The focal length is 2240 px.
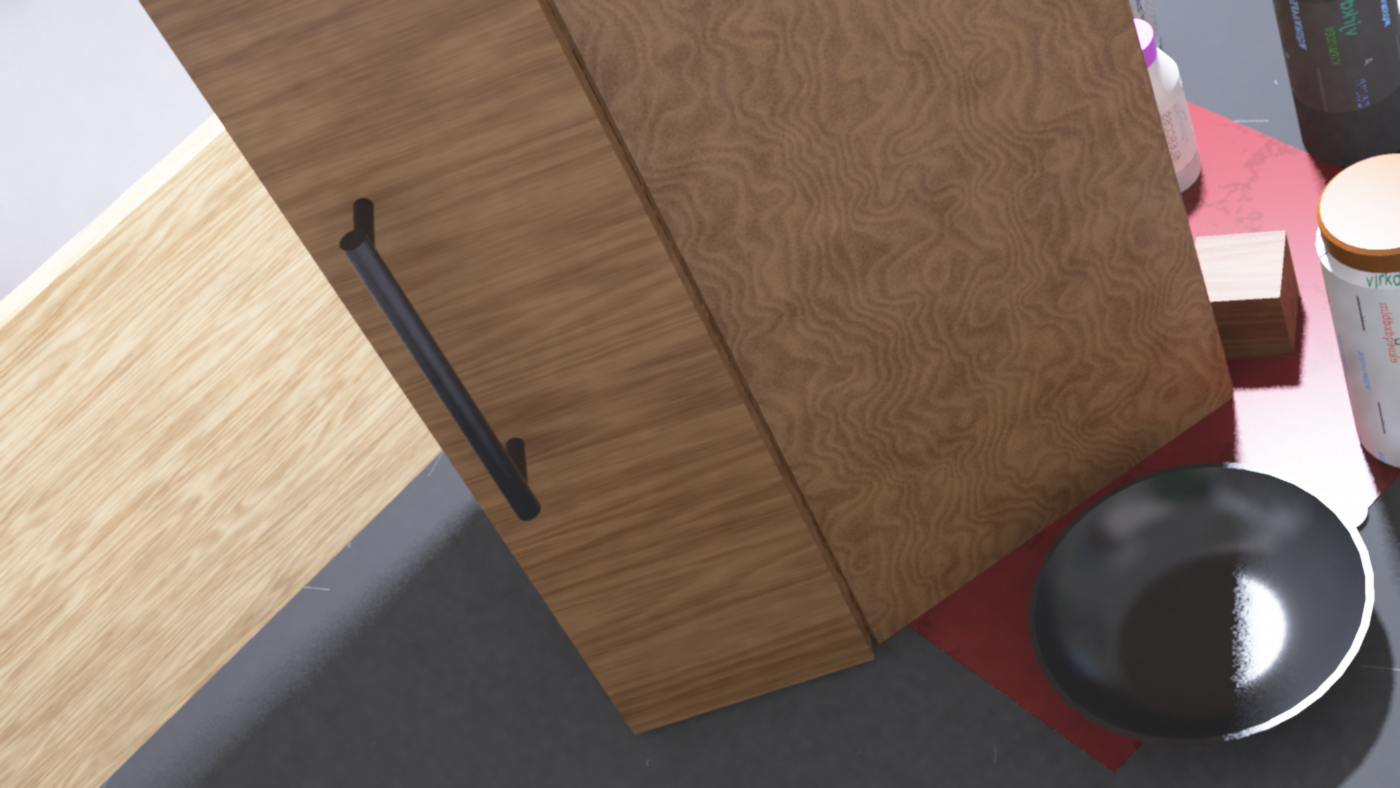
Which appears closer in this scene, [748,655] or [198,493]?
[748,655]

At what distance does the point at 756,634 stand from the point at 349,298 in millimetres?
288

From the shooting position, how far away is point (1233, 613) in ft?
3.39

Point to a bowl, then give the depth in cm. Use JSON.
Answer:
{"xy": [1200, 603], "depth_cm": 104.3}

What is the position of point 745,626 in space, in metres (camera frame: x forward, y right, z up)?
(1.057, 0.021, -0.110)

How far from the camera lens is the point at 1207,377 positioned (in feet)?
3.61

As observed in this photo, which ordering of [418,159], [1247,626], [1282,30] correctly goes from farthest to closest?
1. [1282,30]
2. [1247,626]
3. [418,159]

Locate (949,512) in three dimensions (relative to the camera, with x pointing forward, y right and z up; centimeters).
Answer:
(106.6, 11.9, -5.6)

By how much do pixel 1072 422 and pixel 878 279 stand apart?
0.539 feet

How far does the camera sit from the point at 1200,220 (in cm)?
120.4

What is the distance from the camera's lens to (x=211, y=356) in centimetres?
142.1

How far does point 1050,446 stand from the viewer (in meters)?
1.07

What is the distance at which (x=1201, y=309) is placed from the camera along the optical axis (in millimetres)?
1070

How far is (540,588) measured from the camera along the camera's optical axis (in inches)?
40.16

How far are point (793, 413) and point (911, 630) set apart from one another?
170mm

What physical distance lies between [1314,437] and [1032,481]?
139 millimetres

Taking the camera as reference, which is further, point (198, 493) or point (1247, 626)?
point (198, 493)

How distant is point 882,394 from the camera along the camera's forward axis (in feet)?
3.28
